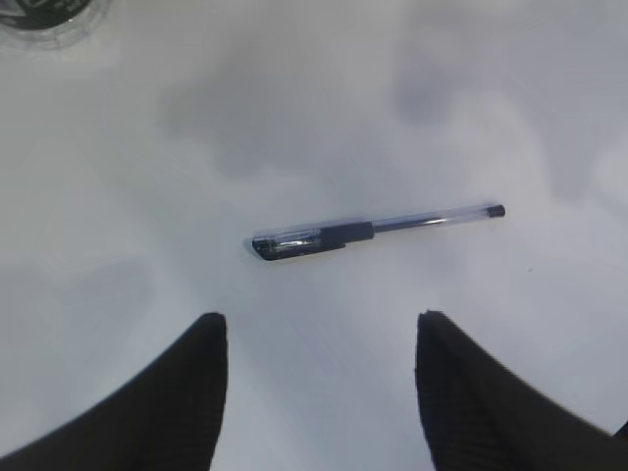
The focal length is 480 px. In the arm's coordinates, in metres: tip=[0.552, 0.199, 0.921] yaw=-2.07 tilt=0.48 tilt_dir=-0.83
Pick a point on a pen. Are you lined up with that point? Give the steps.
Pen: pixel (290, 242)
Spot straight below the gripper: (274, 300)
Error right in the picture ≈ 0.008 m
Error up in the picture ≈ 0.031 m
Picture right, in the arm's axes = (cos(yaw), sin(yaw)) = (cos(-2.07), sin(-2.07)) = (-0.479, -0.878)
Picture up, in the arm's axes = (-sin(yaw), cos(yaw)) = (0.878, -0.479)
Move = error right · picture right + error up · picture up = 0.008 · (-0.479, -0.878) + 0.031 · (0.878, -0.479) = (0.023, -0.022) m
Target = tip + move = (0.552, 0.199) + (0.023, -0.022) = (0.575, 0.177) m
Length of the move = √(0.023² + (-0.022)²) = 0.032 m
Lined up (within 0.02 m)? 0.032 ≥ 0.02, so no
